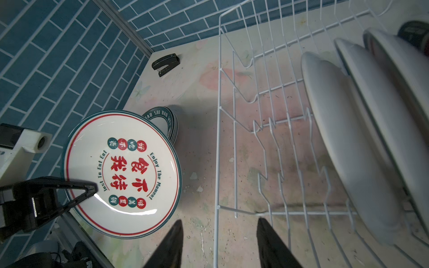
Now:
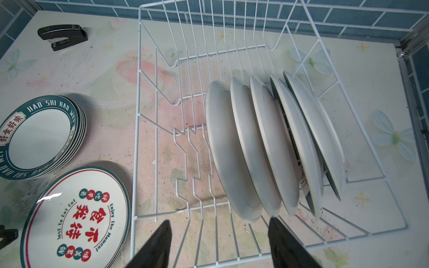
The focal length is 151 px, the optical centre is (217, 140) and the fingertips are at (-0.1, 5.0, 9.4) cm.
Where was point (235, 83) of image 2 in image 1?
[345, 43]
